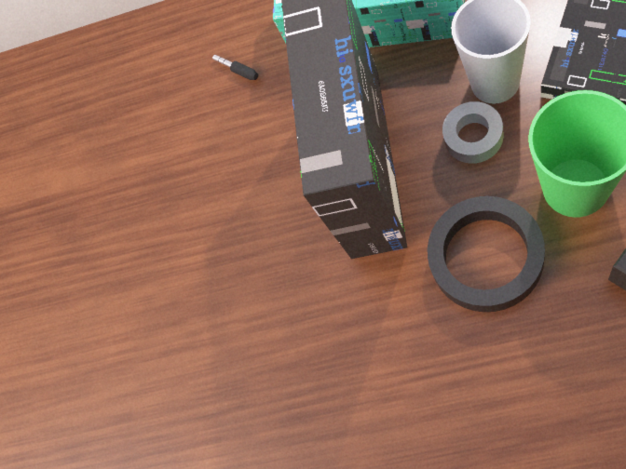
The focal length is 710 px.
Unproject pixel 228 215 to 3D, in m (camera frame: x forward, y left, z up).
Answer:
(0.755, 0.089, 0.020)

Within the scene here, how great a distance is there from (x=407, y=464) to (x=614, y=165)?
32.3cm

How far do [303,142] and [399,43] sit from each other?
261 millimetres

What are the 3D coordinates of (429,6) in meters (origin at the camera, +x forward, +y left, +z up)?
(0.704, -0.117, 0.229)

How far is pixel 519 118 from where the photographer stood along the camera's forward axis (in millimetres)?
699

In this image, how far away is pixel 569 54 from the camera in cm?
68.2

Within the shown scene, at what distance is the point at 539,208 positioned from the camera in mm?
662

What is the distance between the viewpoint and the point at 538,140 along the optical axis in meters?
0.605

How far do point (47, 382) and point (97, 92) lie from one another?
0.343 meters

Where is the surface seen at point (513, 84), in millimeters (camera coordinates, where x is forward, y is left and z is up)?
(684, -196, 147)

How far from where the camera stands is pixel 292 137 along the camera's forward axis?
0.766m

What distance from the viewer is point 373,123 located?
613 millimetres

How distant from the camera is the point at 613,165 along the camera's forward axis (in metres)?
0.622

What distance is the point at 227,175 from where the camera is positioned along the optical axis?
77.2 centimetres

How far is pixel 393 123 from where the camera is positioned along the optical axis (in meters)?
0.737

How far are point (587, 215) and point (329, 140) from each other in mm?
262
